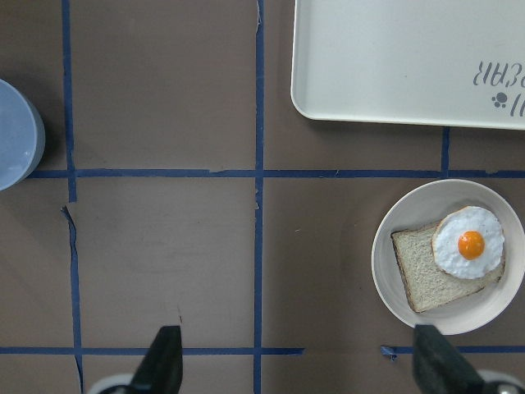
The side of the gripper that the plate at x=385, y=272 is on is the right.
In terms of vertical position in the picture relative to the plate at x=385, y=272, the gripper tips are further down.
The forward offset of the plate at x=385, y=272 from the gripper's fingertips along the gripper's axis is 0.327 meters.
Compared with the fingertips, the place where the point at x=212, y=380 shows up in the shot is lower.
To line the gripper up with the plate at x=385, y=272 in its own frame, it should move 0.142 meters right and 0.075 meters down.
